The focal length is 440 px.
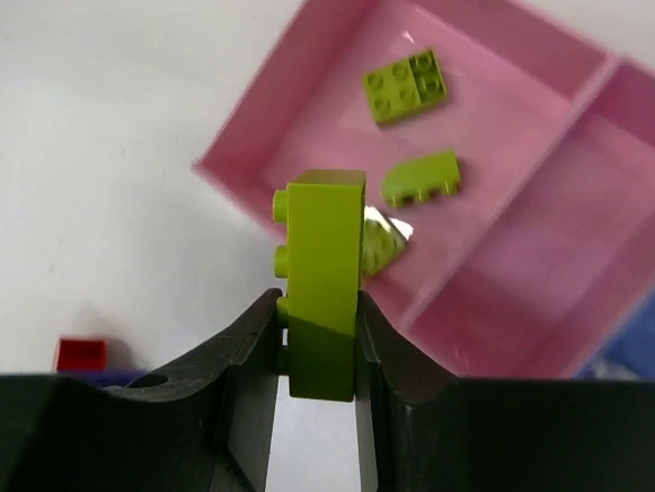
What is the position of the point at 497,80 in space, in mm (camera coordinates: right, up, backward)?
(106, 103, -272)

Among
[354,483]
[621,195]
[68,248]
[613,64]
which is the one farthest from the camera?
[68,248]

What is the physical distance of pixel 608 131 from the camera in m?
0.25

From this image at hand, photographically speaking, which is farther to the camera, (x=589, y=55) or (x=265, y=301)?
(x=589, y=55)

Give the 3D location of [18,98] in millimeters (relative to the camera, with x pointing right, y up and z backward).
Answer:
(-275, 131, -393)

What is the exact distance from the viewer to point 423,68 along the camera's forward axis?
264mm

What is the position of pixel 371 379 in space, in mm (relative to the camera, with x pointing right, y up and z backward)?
(8, -23, -78)

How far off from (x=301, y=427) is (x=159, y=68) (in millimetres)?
295

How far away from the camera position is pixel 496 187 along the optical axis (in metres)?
0.27

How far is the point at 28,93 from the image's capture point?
0.39 metres

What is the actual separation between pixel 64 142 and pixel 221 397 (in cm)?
38.7

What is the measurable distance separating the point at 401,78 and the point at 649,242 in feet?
0.54

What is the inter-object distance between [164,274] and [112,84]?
164 mm

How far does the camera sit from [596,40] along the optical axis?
25.9cm

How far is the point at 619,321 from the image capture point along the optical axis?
195 millimetres

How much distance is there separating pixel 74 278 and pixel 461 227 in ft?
1.04

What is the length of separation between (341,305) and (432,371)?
0.04 meters

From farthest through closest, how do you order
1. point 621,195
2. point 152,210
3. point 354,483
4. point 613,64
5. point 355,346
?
1. point 152,210
2. point 354,483
3. point 621,195
4. point 613,64
5. point 355,346

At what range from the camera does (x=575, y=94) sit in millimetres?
247

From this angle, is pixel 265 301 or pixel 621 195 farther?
pixel 621 195

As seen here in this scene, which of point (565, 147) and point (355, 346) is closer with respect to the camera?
point (355, 346)

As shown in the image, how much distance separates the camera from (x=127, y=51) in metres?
0.36

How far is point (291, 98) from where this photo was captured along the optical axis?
0.956 ft
